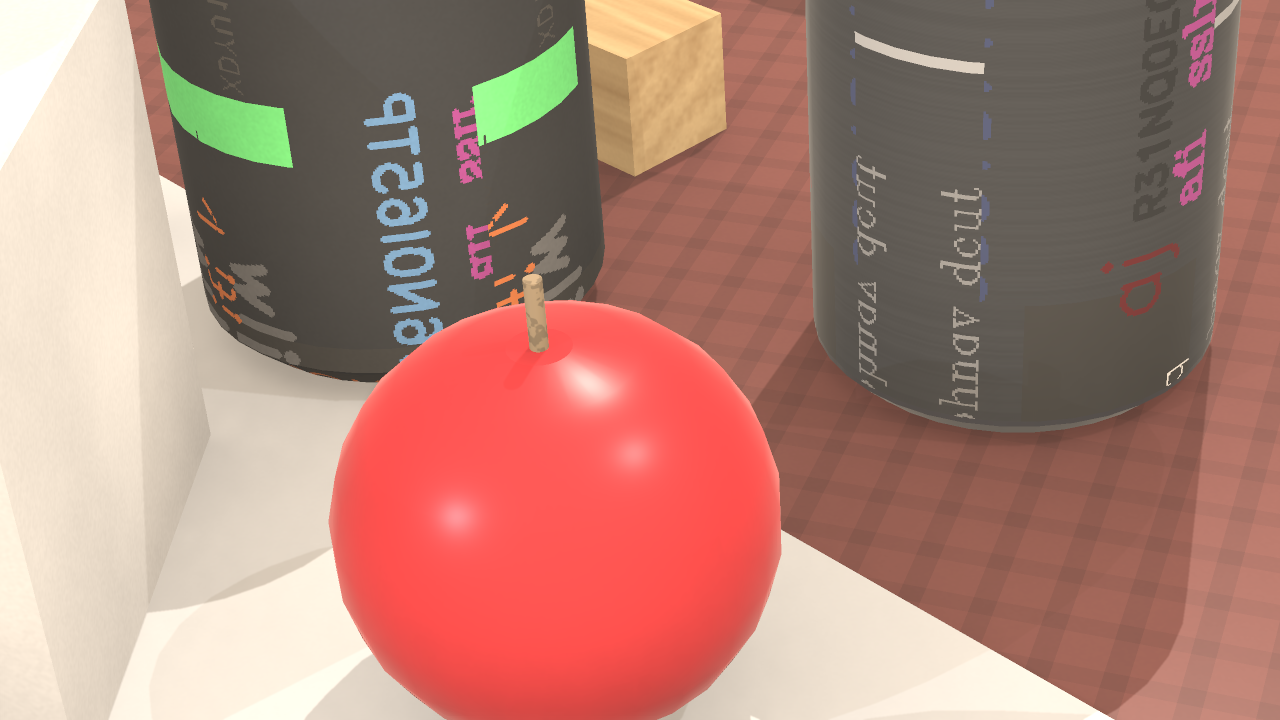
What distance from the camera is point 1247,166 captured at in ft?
1.458

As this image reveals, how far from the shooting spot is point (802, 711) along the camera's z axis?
0.327 metres

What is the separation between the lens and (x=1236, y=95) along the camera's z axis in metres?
0.468

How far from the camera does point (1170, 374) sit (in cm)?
37.8

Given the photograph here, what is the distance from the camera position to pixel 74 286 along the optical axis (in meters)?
0.322

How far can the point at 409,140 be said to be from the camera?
1.211 ft

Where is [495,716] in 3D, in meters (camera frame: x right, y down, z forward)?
(-0.018, 0.045, 0.304)

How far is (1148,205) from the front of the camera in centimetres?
35.6

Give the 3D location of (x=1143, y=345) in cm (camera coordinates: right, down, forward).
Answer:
(7.8, -0.2, 37.0)

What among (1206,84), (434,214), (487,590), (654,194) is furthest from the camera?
(654,194)

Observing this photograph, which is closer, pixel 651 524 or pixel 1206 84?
pixel 651 524

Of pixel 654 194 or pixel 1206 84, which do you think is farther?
pixel 654 194

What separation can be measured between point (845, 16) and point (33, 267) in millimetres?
123

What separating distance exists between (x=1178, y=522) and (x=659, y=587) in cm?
10.1

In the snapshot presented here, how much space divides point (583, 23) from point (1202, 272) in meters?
0.107

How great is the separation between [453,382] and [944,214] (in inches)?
3.58

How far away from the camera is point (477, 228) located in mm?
382

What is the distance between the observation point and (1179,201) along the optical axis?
0.360 meters

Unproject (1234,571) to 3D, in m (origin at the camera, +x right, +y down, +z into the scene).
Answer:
(0.086, 0.031, 0.348)

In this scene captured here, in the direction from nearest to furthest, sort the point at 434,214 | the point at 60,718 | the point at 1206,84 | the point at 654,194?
the point at 60,718, the point at 1206,84, the point at 434,214, the point at 654,194

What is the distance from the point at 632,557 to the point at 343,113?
0.105 metres

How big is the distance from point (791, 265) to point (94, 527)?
14.6cm

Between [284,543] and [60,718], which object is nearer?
[60,718]
